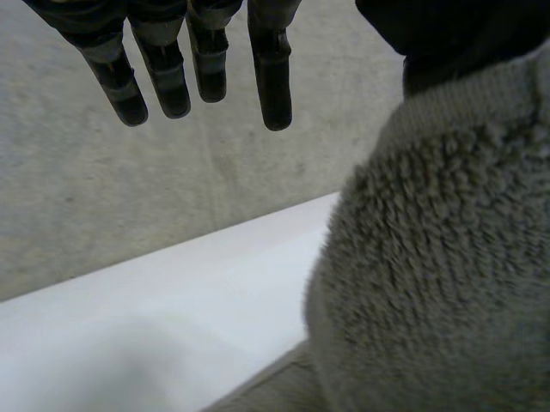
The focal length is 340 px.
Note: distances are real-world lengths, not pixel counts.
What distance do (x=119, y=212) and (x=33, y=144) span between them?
5.10 inches

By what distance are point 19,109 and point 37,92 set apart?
0.029 metres

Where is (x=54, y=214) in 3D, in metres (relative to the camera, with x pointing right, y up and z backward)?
(-0.276, -0.007, -0.417)

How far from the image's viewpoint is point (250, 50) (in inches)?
23.58

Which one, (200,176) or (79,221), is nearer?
(79,221)

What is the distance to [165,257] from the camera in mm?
472

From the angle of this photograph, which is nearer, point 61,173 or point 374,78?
point 61,173

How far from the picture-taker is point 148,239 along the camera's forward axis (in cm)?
49.8

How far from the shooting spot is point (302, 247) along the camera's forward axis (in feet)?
1.372

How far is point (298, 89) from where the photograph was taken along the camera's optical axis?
0.683 m

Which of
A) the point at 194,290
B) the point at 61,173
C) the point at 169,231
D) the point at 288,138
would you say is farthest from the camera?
the point at 288,138

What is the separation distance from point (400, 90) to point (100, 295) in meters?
0.901

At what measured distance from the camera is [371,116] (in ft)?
2.826

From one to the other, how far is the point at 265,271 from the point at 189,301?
0.084 m

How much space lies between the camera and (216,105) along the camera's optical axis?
562 mm

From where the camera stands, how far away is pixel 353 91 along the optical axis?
80.6 centimetres

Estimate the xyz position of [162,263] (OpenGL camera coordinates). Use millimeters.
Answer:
(-150, -72, -448)

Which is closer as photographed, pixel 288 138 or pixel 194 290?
pixel 194 290

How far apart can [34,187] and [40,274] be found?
0.107m

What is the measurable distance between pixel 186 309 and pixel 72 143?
0.274 metres

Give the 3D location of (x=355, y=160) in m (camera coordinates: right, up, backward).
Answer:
(0.195, 0.118, -0.827)

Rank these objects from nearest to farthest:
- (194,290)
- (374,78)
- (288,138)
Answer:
(194,290) < (288,138) < (374,78)

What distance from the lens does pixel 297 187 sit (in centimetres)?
69.9
